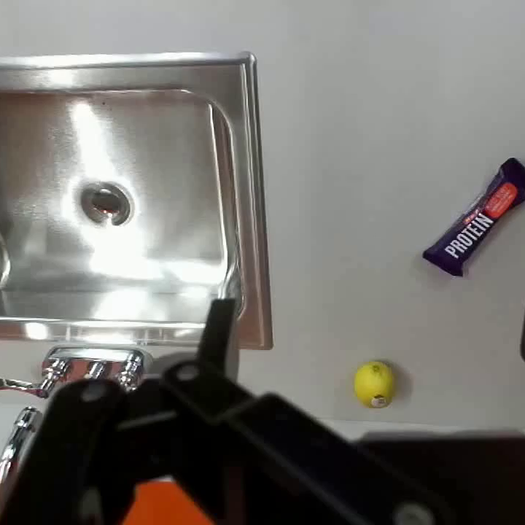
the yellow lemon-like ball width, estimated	5.5 cm
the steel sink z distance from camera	59.7 cm
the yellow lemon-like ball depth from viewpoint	67.0 cm
